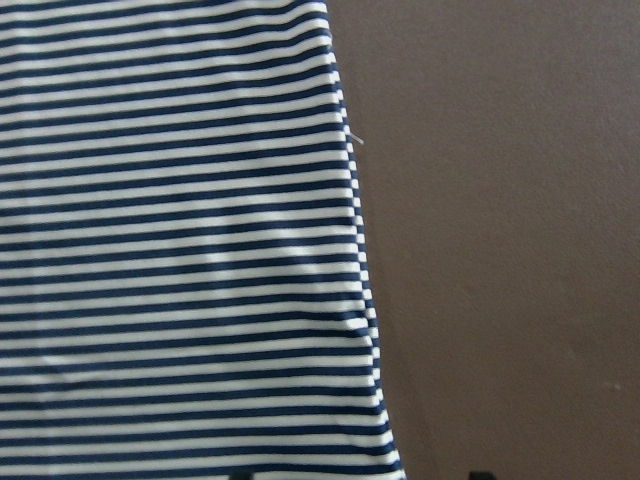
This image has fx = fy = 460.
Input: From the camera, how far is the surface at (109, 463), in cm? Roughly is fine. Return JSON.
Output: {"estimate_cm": 16}
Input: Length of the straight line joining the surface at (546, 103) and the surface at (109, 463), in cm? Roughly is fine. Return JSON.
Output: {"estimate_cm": 20}
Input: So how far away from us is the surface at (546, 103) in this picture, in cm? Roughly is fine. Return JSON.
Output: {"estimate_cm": 16}
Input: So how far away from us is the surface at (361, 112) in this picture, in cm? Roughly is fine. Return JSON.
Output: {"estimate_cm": 17}
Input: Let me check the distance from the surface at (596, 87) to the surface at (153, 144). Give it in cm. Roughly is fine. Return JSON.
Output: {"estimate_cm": 16}
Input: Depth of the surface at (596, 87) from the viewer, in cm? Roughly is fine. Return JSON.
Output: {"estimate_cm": 16}
